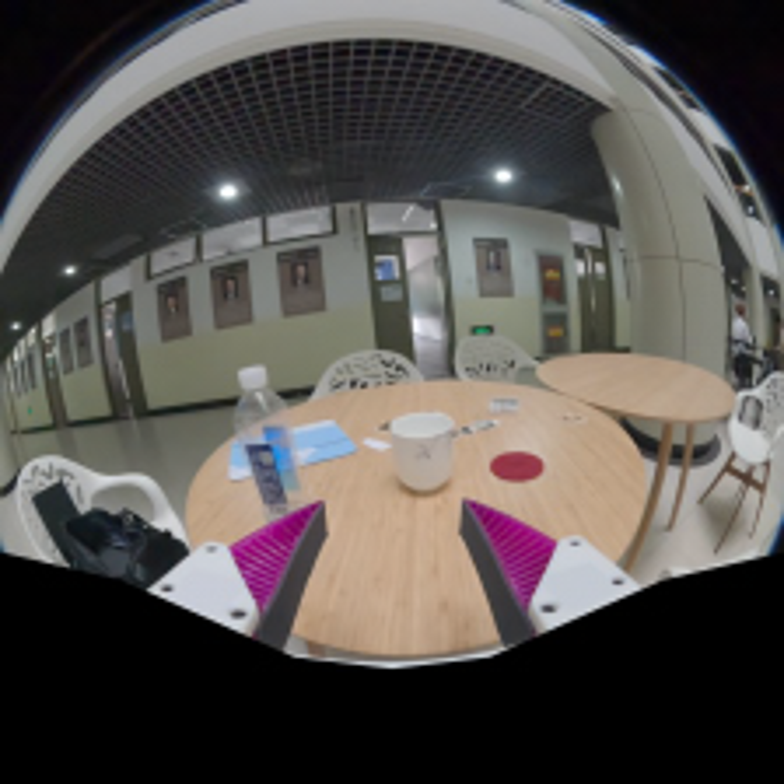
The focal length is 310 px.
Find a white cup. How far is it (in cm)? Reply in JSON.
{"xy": [421, 449], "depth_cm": 38.5}
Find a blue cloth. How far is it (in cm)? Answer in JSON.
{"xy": [309, 449], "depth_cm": 59.3}
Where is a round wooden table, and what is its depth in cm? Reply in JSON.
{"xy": [386, 561], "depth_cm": 29.4}
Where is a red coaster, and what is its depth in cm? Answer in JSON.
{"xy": [516, 463], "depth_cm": 46.0}
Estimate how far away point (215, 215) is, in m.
2.741
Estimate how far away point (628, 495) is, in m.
0.311
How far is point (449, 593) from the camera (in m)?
0.241
